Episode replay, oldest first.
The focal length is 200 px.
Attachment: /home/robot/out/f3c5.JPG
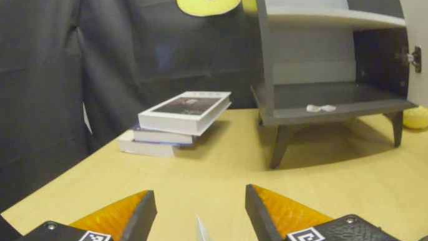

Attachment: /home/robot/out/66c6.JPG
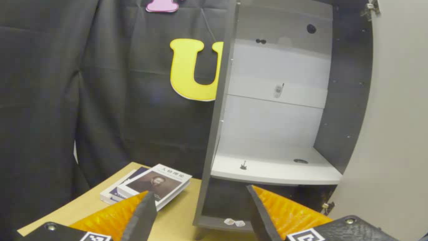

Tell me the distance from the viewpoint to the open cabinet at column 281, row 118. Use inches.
28.2in
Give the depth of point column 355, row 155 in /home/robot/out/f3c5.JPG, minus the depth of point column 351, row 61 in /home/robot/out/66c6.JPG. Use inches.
-4.1in
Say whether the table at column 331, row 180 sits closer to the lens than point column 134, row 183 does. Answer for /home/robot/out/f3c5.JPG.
yes
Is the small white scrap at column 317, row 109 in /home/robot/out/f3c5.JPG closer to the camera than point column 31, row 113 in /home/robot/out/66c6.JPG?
yes
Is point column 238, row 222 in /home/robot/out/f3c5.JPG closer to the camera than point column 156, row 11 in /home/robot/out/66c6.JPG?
yes
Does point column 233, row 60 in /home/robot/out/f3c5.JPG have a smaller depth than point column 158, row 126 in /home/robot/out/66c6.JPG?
yes
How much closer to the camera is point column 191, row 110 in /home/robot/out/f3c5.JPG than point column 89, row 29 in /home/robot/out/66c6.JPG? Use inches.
15.8in
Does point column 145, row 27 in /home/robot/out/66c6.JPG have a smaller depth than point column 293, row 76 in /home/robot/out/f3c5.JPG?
no
